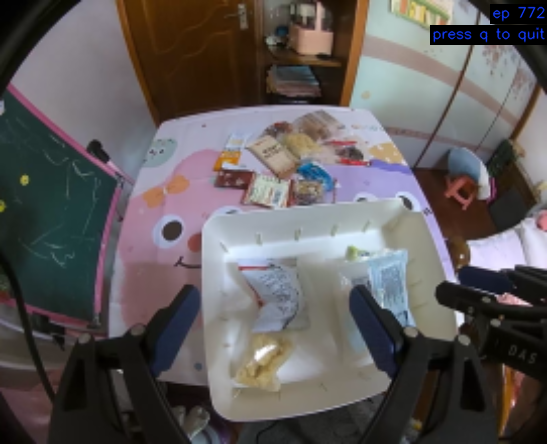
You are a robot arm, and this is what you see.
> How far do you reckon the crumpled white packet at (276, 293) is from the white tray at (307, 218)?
11.2 cm
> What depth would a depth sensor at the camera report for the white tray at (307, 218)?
Somewhere near 28.6 cm.
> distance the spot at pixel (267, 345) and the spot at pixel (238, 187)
roughly 26.9 cm
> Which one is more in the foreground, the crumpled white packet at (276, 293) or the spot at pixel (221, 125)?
The crumpled white packet at (276, 293) sits closer.
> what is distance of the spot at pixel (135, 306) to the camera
It's 28.0 cm away.
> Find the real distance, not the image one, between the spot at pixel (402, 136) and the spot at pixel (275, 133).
roughly 110.5 cm
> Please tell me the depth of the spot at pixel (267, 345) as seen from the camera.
23.1 cm, roughly.
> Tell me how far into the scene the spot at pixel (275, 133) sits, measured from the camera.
It's 43.0 cm away.
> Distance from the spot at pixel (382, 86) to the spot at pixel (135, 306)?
I get 124.6 cm.
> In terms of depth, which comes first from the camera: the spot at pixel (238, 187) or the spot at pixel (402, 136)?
Should be the spot at pixel (238, 187).
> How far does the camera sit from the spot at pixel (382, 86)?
It's roughly 75.3 cm from the lens.
